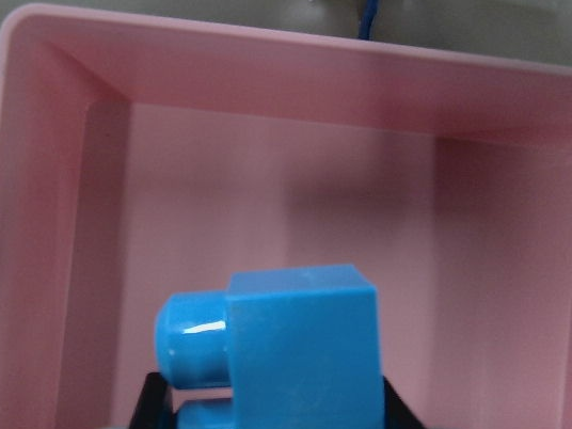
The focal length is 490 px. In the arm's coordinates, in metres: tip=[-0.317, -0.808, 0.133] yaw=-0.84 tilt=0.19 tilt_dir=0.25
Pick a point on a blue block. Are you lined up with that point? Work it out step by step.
Blue block: pixel (288, 336)
Where the gripper would land: (271, 392)
Offset right in the image ≈ -0.001 m
Offset up in the image ≈ 0.025 m
Image right, in the arm's axes = (cos(yaw), sin(yaw)) = (cos(-0.84), sin(-0.84)) = (0.667, -0.745)
Image up, in the arm's axes = (-sin(yaw), cos(yaw)) = (0.745, 0.667)
Move = offset right · image right + offset up · image up = -0.001 · (0.667, -0.745) + 0.025 · (0.745, 0.667) = (0.018, 0.017) m
New position = tip + move = (-0.317, -0.808) + (0.018, 0.017) = (-0.299, -0.791) m
Distance to move = √(0.018² + 0.017²) = 0.025 m
Lined up (within 0.02 m)? 0.025 ≥ 0.02, so no
